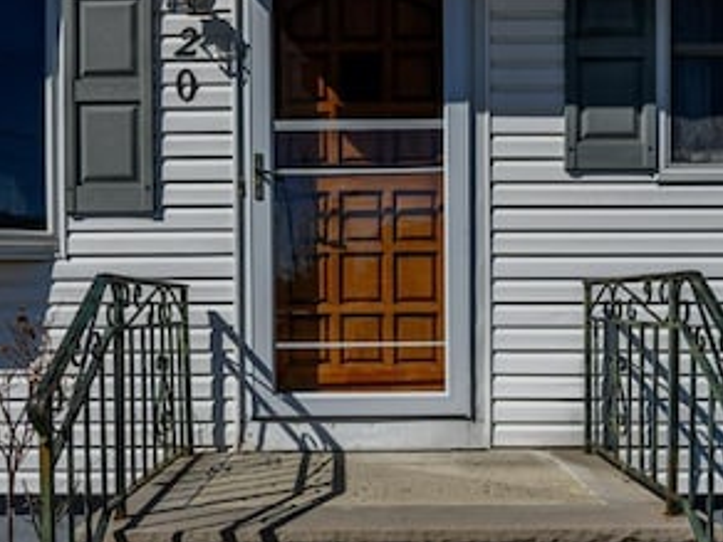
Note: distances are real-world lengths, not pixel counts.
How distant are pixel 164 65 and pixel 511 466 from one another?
2.26m

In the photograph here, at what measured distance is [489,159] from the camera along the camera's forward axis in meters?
4.02

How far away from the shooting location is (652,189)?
13.0 feet

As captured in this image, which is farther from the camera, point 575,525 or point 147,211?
point 147,211

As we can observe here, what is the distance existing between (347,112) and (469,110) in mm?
531

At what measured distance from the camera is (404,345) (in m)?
4.06

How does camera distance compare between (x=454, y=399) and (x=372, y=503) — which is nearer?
(x=372, y=503)

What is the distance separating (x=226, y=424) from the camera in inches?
158

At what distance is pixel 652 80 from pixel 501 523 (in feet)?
6.94

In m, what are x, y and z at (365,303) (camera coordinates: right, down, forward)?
(0.02, 0.15, 4.07)

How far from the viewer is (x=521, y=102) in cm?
402

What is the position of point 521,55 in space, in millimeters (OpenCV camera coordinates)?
(695, -931, 4026)

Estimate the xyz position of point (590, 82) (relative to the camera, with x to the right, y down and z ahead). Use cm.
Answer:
(99, -81, 398)

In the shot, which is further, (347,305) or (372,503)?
(347,305)

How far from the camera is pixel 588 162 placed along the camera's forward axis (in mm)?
3969

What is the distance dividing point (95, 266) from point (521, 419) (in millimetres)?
1965

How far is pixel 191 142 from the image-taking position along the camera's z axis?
4.02 m

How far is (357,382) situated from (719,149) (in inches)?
74.3

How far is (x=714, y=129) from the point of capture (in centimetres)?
404

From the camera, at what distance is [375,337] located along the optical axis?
4075 millimetres

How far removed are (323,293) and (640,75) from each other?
166 centimetres
